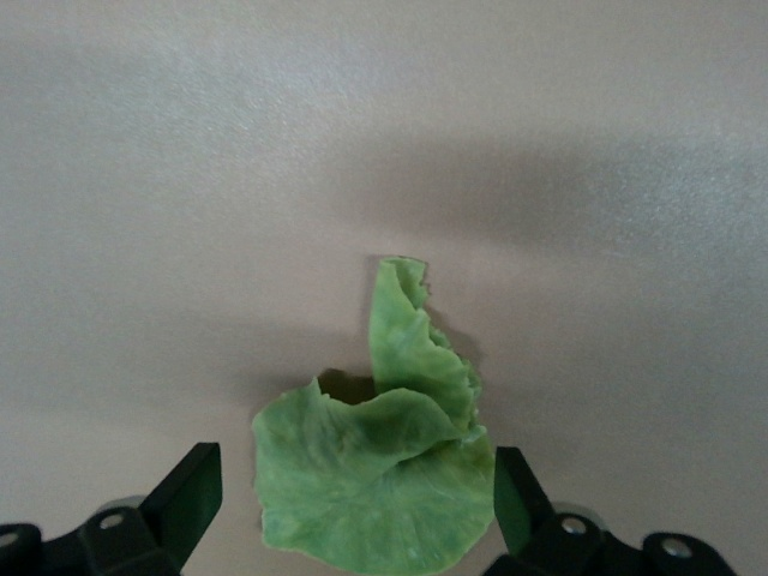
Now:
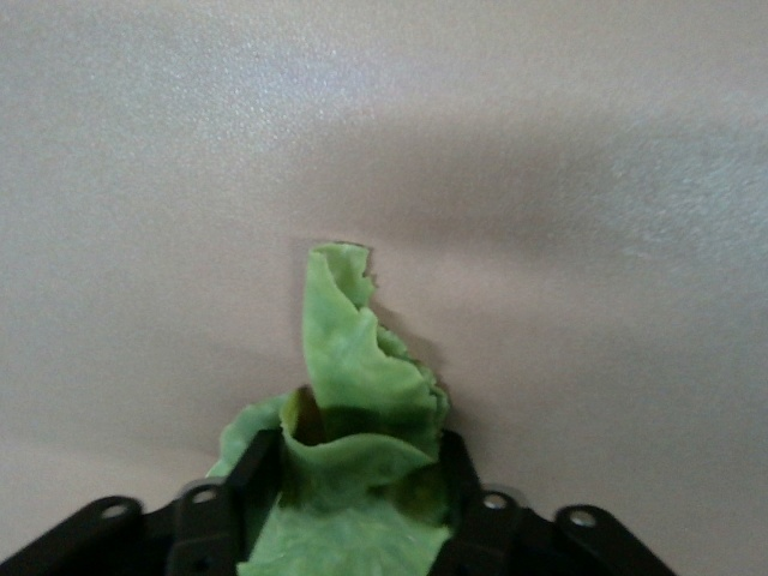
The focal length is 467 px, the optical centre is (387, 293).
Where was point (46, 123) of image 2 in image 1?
[140, 167]
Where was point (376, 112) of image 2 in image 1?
[404, 150]
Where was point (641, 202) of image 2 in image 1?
[613, 212]
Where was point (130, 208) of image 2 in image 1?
[206, 231]
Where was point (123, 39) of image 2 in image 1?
[204, 100]
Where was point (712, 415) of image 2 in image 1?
[679, 380]
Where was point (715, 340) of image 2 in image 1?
[678, 319]
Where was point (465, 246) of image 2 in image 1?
[476, 252]
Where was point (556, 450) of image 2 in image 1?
[556, 415]
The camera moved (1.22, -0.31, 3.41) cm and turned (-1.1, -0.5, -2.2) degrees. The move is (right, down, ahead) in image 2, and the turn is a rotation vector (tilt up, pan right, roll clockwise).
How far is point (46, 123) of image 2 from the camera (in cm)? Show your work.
Match in image 1: (140, 167)
Lens distortion: small
Corrected for the turn = (140, 167) rotated by (1.1, 0.5, 2.2) degrees = (149, 149)
Shift in x = 149 - 46 = 103 px
Pixels from centre = 149 - 387 = -238 px
Depth = (focal length × move right - pixels from centre × move ahead) / shift = (467 × 1.22 - (-238) × 3.41) / 103 = (569.74 - (-811.58)) / 103 = 1381.32 / 103 = 13.4 cm
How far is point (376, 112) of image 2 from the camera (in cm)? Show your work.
Match in image 1: (404, 150)
Lens distortion: small
Corrected for the turn = (404, 150) rotated by (1.1, 0.5, 2.2) degrees = (414, 141)
Shift in x = 414 - 376 = 38 px
Pixels from centre = 414 - 387 = 27 px
Depth = (focal length × move right - pixels from centre × move ahead) / shift = (467 × 1.22 - 27 × 3.41) / 38 = (569.74 - 92.07) / 38 = 477.67 / 38 = 12.6 cm
